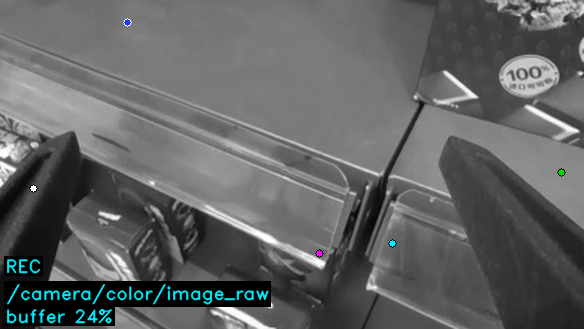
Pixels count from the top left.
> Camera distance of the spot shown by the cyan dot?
about 19.4 cm
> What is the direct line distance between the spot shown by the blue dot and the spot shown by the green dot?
about 23.6 cm
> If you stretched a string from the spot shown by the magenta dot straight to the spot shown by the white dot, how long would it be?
about 14.3 cm
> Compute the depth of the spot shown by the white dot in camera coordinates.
about 9.1 cm
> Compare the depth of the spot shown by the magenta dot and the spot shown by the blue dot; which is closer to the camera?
the spot shown by the magenta dot
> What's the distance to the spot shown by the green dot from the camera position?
about 19.7 cm
